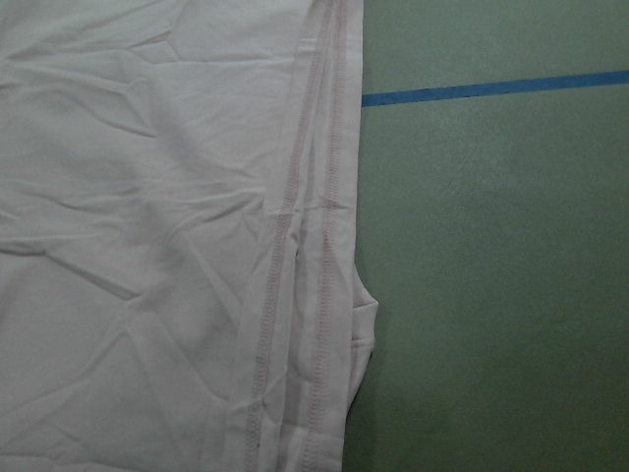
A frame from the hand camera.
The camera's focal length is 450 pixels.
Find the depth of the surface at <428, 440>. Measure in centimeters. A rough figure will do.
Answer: Depth: 22 cm.
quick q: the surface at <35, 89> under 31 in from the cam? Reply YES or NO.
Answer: YES
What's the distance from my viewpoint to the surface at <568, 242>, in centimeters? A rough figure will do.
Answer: It's 25 cm away.
